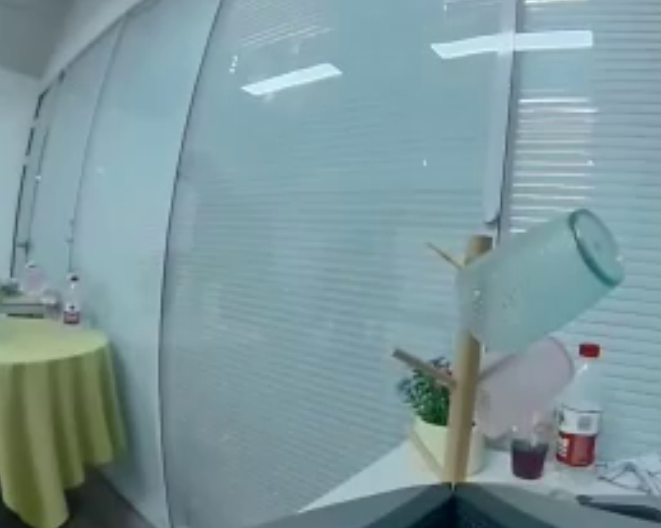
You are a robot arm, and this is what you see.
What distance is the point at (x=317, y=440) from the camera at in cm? 90.4 cm
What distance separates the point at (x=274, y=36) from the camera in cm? 113.5 cm
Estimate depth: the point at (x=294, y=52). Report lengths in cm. 106.6 cm
